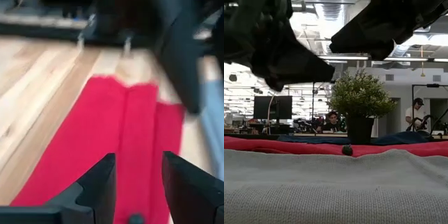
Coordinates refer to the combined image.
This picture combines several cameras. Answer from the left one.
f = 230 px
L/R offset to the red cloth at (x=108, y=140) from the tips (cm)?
Maybe 2.1 centimetres to the left.
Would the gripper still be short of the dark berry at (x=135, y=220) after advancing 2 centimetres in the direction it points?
yes
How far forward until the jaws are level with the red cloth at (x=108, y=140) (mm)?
About 149 millimetres along the axis.
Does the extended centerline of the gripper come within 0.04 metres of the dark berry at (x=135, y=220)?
no
